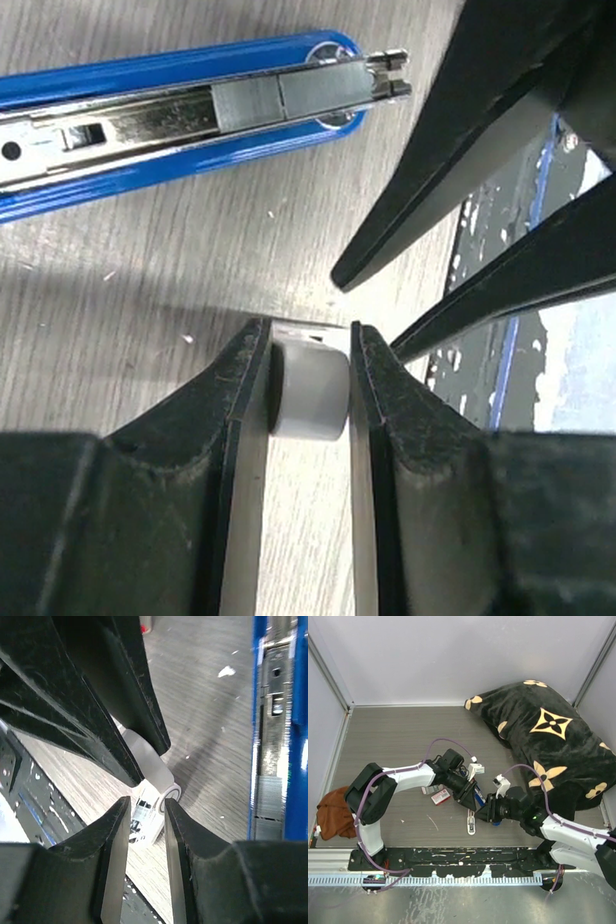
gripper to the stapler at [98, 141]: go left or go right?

Left.

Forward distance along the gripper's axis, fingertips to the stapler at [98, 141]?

2.3 cm.

